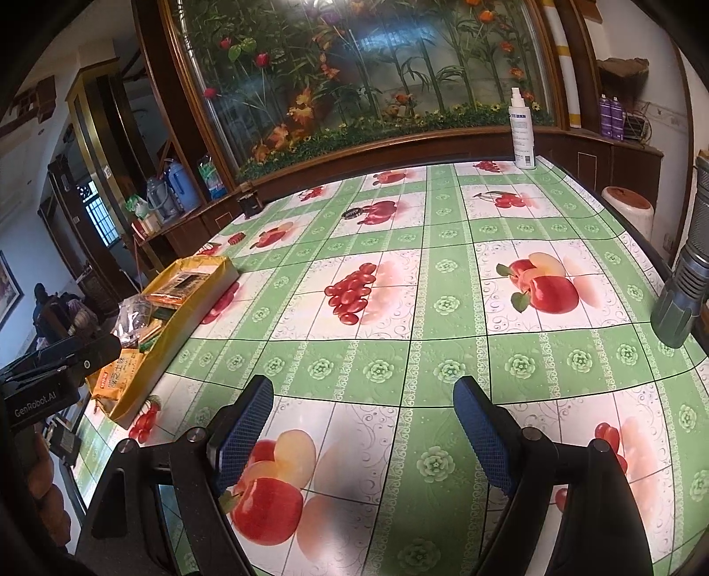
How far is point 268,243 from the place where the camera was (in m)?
0.46

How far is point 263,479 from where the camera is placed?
153 mm

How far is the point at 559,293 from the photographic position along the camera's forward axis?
19.8 cm

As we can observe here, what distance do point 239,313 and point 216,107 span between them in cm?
152.7

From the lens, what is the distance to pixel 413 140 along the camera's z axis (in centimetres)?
104.5

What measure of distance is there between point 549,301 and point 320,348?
0.21 meters

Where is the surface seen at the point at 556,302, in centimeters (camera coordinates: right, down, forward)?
(16.9, -0.3, 19.3)

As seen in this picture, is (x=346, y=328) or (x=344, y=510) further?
(x=346, y=328)

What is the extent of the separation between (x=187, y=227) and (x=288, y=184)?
72.9cm

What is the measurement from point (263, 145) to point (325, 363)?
145.5 cm

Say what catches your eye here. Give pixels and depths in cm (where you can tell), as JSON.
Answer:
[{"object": "white spray bottle", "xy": [522, 128], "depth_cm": 37.8}, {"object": "grey metal flashlight", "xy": [684, 283]}]

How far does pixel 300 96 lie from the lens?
1.01 meters

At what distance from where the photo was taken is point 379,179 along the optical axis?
557 mm

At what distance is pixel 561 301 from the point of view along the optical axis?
0.19 m

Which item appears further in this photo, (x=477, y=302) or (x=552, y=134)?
(x=552, y=134)

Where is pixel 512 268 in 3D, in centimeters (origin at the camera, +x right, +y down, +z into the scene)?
(15.0, -3.7, 24.0)

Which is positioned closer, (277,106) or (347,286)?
(347,286)

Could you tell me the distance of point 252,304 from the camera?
32.6cm
